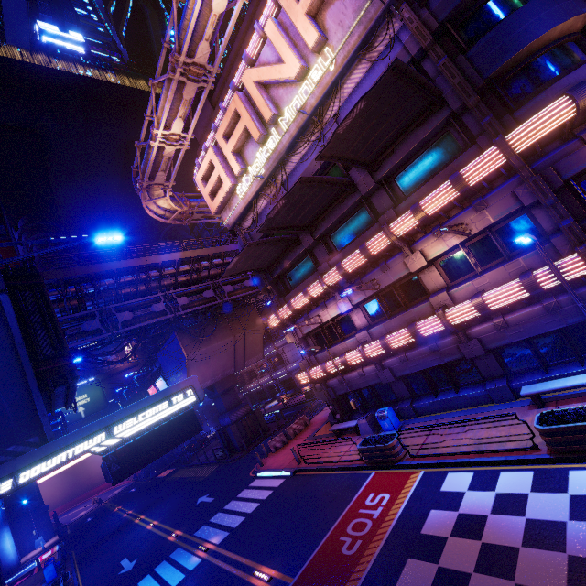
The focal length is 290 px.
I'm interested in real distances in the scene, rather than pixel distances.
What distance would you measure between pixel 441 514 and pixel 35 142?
82357 mm

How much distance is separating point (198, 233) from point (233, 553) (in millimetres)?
73058

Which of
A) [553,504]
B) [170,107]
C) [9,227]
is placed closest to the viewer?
[553,504]

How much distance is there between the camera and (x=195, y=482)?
28734 mm

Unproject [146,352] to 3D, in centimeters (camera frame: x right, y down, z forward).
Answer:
(-2958, 1215, 5934)

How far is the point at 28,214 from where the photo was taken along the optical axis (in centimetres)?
5484

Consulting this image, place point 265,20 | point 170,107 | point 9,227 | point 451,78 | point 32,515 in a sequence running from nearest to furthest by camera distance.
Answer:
point 451,78, point 265,20, point 170,107, point 32,515, point 9,227

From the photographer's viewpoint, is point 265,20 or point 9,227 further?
point 9,227

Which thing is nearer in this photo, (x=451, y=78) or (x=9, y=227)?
(x=451, y=78)

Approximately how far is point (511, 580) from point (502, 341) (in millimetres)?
8544

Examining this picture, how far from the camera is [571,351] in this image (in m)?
11.2

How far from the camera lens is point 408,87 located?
10.6 m

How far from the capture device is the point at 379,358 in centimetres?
1666

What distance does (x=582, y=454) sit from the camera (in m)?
8.27

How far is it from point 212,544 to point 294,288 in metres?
15.1

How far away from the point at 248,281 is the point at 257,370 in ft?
100

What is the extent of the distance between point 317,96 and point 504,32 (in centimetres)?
758

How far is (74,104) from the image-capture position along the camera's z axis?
59469 millimetres

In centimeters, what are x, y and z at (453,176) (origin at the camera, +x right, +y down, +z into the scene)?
(636, -462, 1159)

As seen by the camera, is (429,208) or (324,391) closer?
(429,208)

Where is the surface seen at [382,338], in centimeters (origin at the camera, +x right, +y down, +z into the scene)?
(476, 241, 1561)

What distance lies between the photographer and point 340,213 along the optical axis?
16516 millimetres

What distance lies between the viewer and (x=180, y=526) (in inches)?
774
